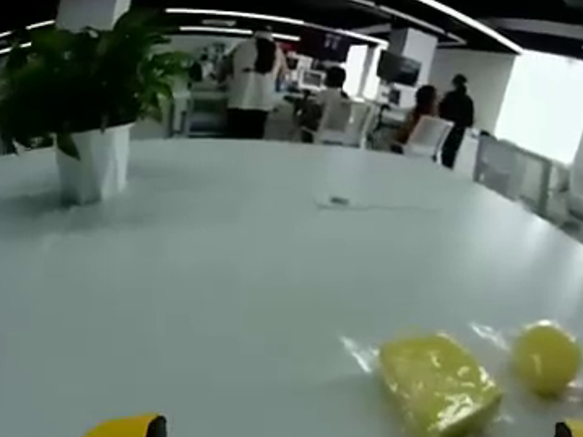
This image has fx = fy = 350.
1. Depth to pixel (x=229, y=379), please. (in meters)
In camera coordinates, pixel (x=229, y=379) has a depth of 0.245 m.
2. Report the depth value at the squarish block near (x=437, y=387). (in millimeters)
The squarish block near (x=437, y=387) lies at roughly 204 mm from the camera.
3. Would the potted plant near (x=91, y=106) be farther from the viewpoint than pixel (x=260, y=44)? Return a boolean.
False
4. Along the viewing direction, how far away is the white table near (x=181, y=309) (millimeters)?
The white table near (x=181, y=309) is at a depth of 316 mm.
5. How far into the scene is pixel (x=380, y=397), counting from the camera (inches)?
The camera is separated from pixel (x=380, y=397) by 9.4 in.
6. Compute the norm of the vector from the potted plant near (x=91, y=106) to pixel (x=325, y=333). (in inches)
Going straight from the potted plant near (x=91, y=106) to pixel (x=325, y=333) covers 18.7 in.
